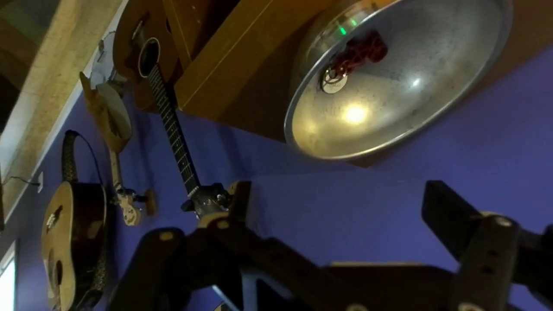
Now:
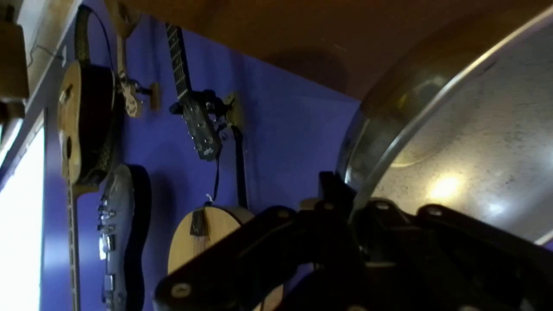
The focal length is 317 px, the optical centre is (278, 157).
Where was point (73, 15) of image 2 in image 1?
[51, 142]
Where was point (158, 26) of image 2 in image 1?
[147, 138]
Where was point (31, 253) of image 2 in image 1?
out of view
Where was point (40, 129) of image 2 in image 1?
[10, 264]
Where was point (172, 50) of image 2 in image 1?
[177, 153]
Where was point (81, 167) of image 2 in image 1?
[75, 290]
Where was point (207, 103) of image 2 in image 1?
[218, 195]
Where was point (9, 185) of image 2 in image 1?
out of view
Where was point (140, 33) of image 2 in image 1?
[129, 147]
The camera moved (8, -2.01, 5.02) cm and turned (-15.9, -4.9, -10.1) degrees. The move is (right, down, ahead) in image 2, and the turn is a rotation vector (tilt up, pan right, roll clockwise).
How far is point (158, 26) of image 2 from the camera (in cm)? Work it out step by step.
Match in image 1: (147, 138)
Lens distortion: small
Corrected for the turn = (147, 138) rotated by (15.9, 4.9, 10.1) degrees = (184, 26)
Parallax in x = 184 − 158 = 26 px
Pixels from centre = 184 − 278 = -94 px
Depth = (focal length × move right − pixels from centre × move ahead) / parallax = (317 × 8 − (-94) × 5.02) / 26 = (2536 − (-471.88)) / 26 = 3007.88 / 26 = 115.7 cm
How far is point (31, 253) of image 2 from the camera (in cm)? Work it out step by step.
Match in image 1: out of view, so can't triangulate
Depth by eye ≈ 213.0 cm
